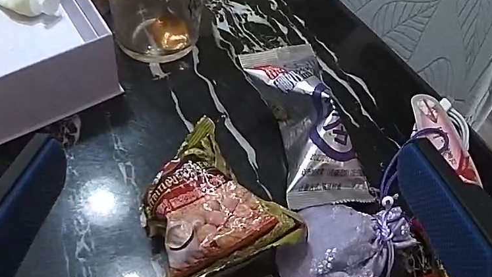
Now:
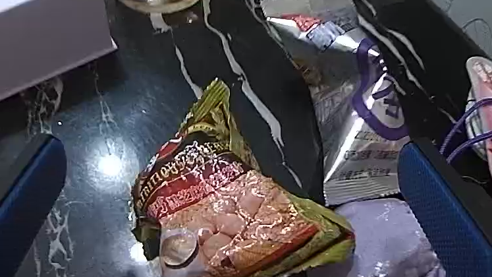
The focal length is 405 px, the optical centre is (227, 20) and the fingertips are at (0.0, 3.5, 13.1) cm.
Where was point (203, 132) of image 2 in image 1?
[195, 155]
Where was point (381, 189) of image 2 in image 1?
[333, 198]
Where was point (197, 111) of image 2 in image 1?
[190, 140]
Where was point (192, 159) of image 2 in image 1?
[188, 173]
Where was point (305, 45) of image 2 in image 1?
[273, 89]
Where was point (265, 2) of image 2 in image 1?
[242, 55]
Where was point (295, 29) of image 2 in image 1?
[265, 77]
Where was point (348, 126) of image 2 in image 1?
[305, 150]
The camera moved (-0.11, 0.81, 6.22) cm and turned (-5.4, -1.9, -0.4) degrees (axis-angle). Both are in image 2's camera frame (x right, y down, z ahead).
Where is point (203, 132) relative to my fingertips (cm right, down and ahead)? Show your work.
Same point in image 1: (195, 155)
Lens distortion: too large to triangulate
Depth by eye ≈ 16.2 cm
Right of the camera = (x − centre x) × depth / focal length = (203 − 227) × 16.2 / 405 = -1.0 cm
Down from the camera = (y − centre y) × depth / focal length = (132 − 20) × 16.2 / 405 = 4.5 cm
From the fingertips = (right, down, depth) − fingertips = (-1.0, 4.5, 16.2) − (0.0, 3.5, 13.1) = (-1.0, 1.0, 3.1) cm
Would closing now pinch that exact spot? no
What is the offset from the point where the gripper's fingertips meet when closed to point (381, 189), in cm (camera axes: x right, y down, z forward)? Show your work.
Same point in image 1: (333, 198)
Lens distortion: too large to triangulate
Depth by eye ≈ 16.8 cm
Right of the camera ≈ 7.2 cm
Down from the camera ≈ 7.9 cm
From the fingertips = (right, down, depth) − fingertips = (7.2, 7.9, 16.8) − (0.0, 3.5, 13.1) = (7.2, 4.4, 3.7) cm
Would closing now pinch that exact spot? no
